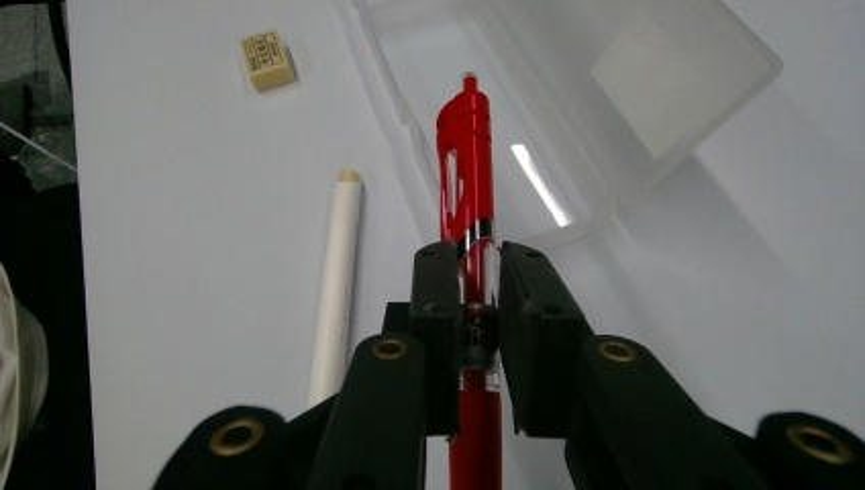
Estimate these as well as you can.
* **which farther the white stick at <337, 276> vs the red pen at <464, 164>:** The white stick
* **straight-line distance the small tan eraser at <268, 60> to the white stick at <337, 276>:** 5.5 in
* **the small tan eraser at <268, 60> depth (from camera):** 9.7 in
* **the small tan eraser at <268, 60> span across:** 0.9 in
